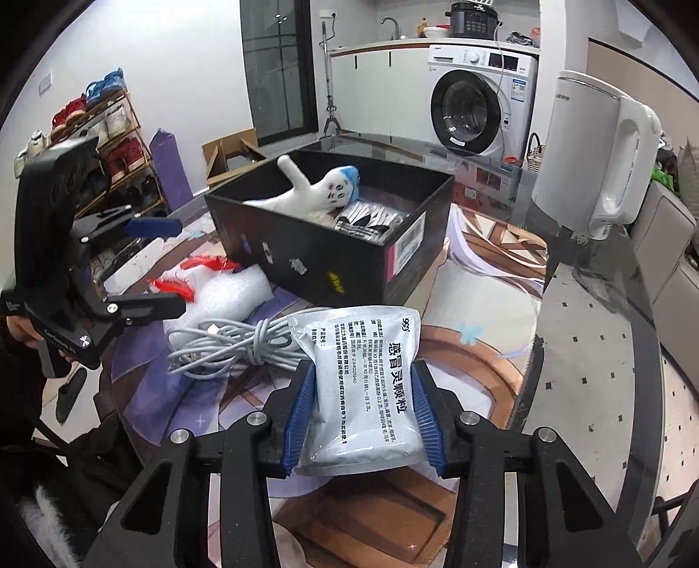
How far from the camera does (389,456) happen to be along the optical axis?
97 mm

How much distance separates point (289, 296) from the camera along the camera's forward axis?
0.676 ft

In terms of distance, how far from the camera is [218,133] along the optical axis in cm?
114.8

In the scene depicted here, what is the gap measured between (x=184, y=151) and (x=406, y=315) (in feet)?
5.418

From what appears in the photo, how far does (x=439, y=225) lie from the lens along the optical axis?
198mm

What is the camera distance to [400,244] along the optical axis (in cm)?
14.1

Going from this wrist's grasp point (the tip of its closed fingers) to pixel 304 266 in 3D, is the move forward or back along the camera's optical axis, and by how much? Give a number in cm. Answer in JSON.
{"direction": "forward", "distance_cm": 4.3}

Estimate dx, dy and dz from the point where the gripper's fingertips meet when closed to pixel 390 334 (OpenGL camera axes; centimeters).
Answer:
(1.3, 2.1, 0.0)

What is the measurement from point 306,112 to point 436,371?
2570mm

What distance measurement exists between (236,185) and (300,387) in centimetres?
20.7

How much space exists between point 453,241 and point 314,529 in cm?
25.9

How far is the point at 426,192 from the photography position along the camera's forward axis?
0.687ft

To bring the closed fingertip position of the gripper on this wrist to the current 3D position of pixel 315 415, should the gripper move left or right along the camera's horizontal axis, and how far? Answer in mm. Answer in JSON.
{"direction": "left", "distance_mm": 22}

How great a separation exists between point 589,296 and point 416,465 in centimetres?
109.0

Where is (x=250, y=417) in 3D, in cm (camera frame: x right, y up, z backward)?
(-3.6, -3.7, -7.6)

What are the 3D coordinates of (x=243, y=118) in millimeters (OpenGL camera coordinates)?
(-695, 1077, -1177)

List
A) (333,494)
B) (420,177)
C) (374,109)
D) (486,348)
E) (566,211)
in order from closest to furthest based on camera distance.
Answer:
1. (333,494)
2. (486,348)
3. (420,177)
4. (566,211)
5. (374,109)

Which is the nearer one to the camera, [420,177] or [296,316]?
[296,316]

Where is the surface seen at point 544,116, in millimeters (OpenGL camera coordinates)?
(816, 835, -773)

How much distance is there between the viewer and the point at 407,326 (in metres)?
0.134

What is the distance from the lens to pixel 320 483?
0.116 meters

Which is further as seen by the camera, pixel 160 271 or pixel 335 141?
pixel 335 141

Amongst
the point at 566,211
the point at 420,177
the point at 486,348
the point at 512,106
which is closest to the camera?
the point at 486,348

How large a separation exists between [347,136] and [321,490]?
2.354 ft

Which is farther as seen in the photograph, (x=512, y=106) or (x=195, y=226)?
(x=512, y=106)

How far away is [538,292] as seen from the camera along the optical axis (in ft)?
0.657

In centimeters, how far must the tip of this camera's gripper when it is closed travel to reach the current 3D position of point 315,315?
4.0
